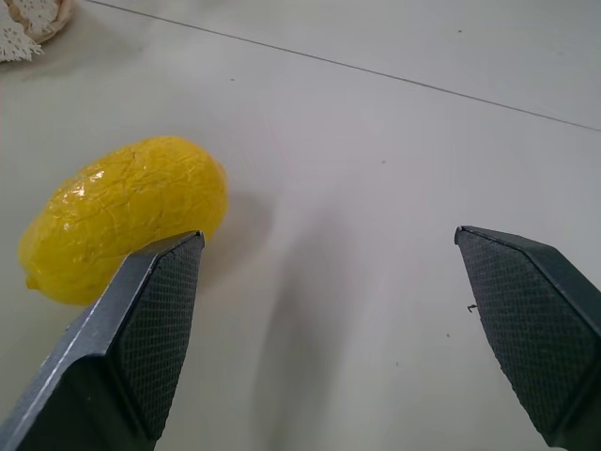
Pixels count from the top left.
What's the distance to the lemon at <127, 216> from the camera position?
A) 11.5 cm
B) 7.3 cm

A)

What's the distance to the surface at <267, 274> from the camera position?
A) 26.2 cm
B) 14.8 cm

B)

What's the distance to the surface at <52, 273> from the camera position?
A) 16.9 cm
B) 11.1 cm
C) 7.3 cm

B)

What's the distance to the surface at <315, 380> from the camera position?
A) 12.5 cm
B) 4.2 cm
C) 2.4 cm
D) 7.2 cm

A)

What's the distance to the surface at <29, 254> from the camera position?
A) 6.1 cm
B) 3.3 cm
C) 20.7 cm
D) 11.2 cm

D)

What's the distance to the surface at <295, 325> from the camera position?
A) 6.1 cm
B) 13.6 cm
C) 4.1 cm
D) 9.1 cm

B)

